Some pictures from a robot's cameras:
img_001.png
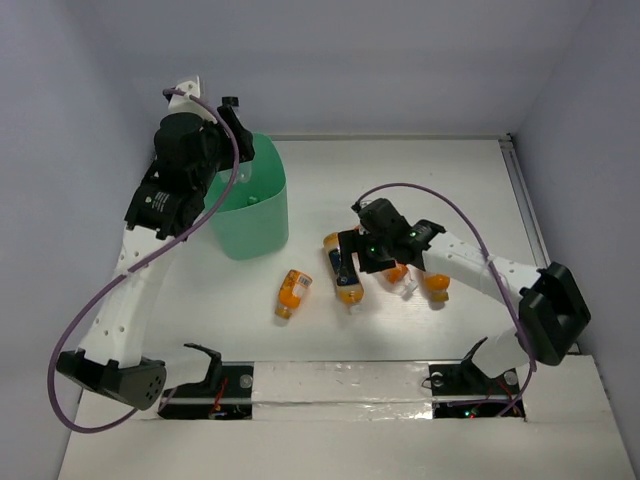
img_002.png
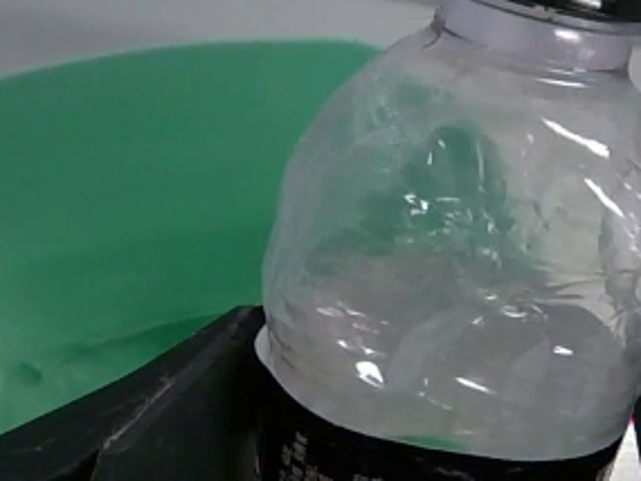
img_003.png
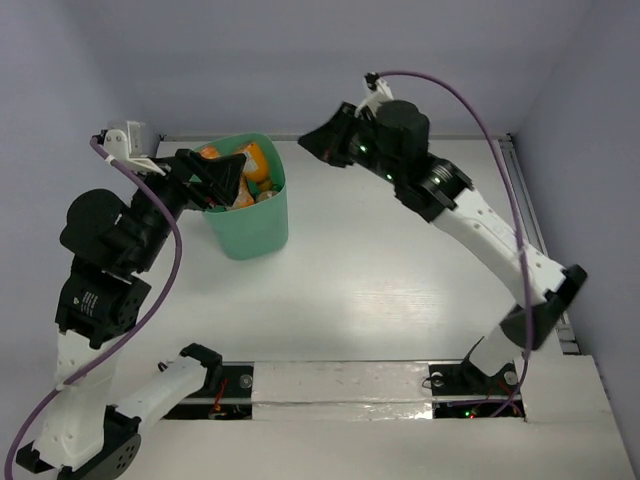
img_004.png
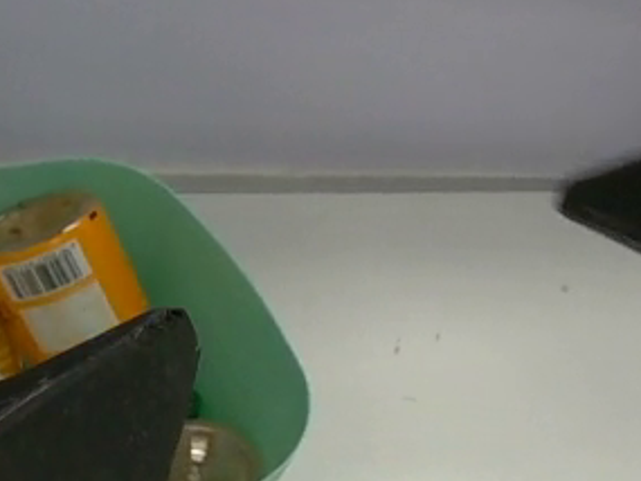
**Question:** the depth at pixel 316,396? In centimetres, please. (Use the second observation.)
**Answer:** 11.2

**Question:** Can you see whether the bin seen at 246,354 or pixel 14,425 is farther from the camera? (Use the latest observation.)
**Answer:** bin seen at 246,354

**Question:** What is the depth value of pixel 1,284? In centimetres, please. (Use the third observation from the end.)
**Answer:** 40.9

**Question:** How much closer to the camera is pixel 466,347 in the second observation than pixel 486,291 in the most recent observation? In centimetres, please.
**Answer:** 75.4

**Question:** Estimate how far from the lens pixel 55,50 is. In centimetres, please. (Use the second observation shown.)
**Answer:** 59.4

